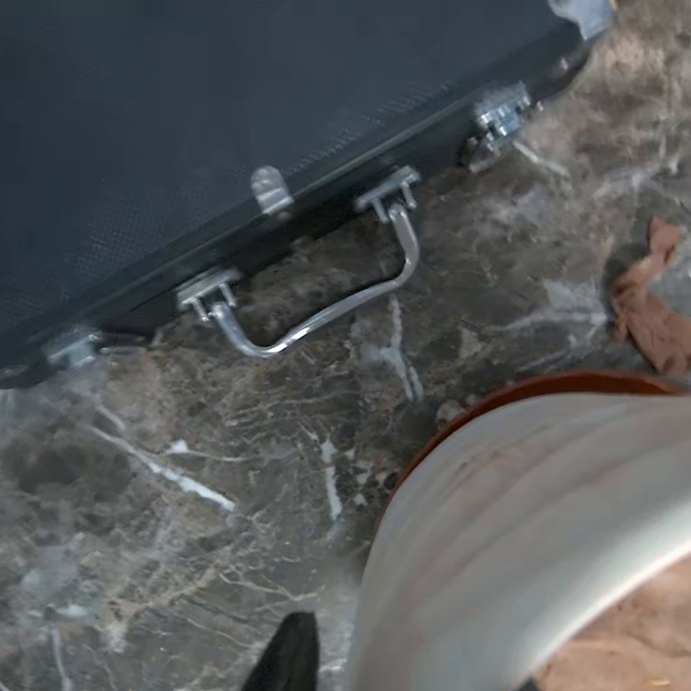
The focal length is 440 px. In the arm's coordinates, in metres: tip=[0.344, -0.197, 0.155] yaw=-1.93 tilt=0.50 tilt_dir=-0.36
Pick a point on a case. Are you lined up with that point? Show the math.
Case: pixel (72, 167)
Spot straight below the gripper: (388, 491)
Error right in the image ≈ -0.122 m
Error up in the image ≈ 0.132 m
Image right, in the arm's axes = (cos(yaw), sin(yaw)) = (cos(-1.93), sin(-1.93)) = (-0.352, -0.936)
Image up, in the arm's axes = (-sin(yaw), cos(yaw)) = (0.936, -0.352)
Move = error right × image right + error up × image up = -0.122 × (-0.352, -0.936) + 0.132 × (0.936, -0.352) = (0.166, 0.068) m
Goal = tip + move = (0.344, -0.197) + (0.166, 0.068) = (0.510, -0.129) m
Length of the move = √(0.166² + 0.068²) = 0.179 m
Lined up (within 0.02 m)? 0.179 ≥ 0.02, so no
